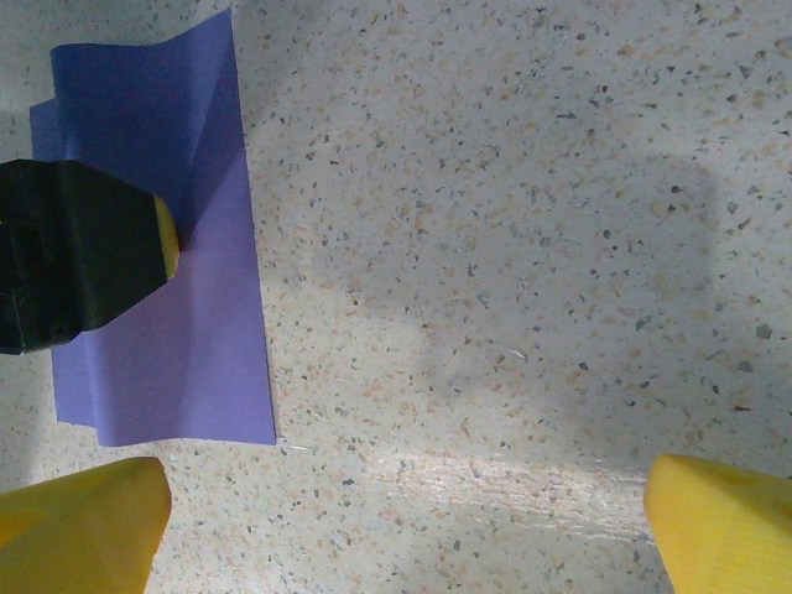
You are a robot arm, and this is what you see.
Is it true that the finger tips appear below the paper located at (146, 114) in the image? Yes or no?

yes

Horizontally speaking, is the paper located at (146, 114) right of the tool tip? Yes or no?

no

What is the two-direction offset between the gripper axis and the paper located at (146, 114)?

left: 126 mm and up: 50 mm

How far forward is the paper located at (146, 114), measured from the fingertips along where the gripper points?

184 mm

